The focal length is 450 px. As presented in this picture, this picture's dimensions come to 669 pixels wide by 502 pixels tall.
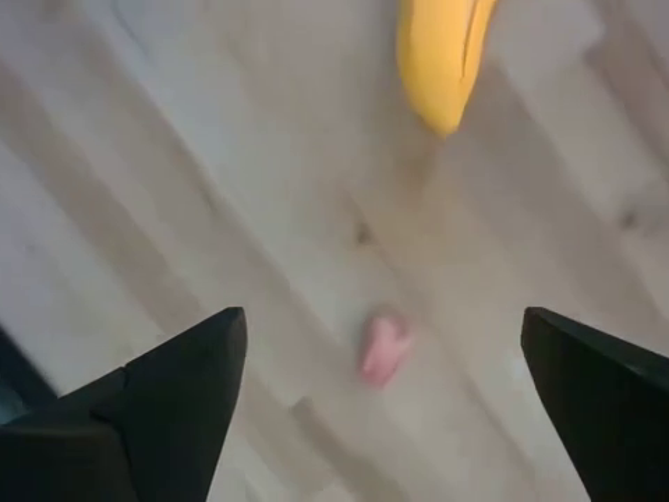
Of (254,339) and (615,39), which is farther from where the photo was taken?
(254,339)

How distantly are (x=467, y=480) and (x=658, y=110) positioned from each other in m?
0.19

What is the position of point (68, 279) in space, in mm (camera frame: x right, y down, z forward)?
(-135, 15, 237)

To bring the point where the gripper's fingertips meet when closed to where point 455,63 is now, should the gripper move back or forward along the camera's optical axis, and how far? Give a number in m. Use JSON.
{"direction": "forward", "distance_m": 0.056}

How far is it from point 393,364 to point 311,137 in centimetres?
11.2

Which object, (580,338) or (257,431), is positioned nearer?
(580,338)

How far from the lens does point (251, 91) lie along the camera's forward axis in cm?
20.7

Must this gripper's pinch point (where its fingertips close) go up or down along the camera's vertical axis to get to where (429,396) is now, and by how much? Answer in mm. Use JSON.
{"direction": "down", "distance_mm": 53}

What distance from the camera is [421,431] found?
22.5 centimetres

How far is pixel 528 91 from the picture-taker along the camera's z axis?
0.624ft

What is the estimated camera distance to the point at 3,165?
0.23 m

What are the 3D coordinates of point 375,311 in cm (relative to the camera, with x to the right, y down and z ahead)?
(2.0, 2.9, 21.7)

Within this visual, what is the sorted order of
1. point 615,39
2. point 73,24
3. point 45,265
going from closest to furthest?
point 615,39 → point 73,24 → point 45,265

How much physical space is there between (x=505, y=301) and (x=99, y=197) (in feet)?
0.66

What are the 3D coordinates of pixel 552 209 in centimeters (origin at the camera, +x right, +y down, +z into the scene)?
(9.7, -1.8, 19.7)

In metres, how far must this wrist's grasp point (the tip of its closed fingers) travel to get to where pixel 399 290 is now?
0.11

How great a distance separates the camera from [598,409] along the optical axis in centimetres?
8.0

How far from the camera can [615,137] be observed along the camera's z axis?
18.8cm

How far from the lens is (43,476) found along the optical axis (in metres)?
0.04

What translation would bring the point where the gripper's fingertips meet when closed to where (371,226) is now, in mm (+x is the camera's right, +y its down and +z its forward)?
(2, -29, 101)

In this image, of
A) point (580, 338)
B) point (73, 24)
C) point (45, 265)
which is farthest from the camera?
point (45, 265)

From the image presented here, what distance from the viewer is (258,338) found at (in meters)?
0.23

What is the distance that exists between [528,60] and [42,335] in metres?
0.27

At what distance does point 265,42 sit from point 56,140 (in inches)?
4.45

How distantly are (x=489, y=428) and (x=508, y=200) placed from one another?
11.2 cm

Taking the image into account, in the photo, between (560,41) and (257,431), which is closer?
(560,41)

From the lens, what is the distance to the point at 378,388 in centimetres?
22.3
